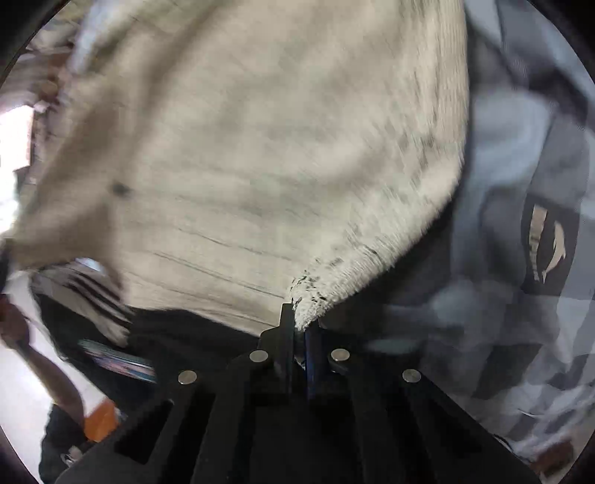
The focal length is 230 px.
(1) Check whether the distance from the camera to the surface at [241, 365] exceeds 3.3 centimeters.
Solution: yes
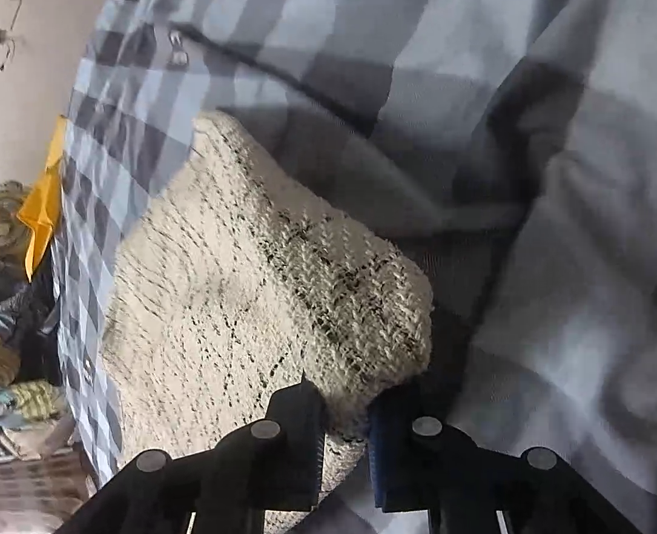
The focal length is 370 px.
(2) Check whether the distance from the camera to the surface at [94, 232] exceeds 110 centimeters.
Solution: no
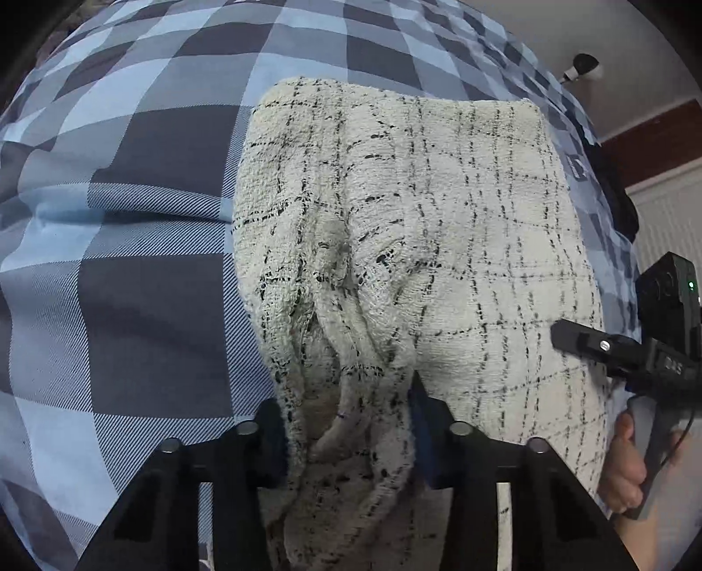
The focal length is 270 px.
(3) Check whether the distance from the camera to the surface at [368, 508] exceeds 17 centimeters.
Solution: no
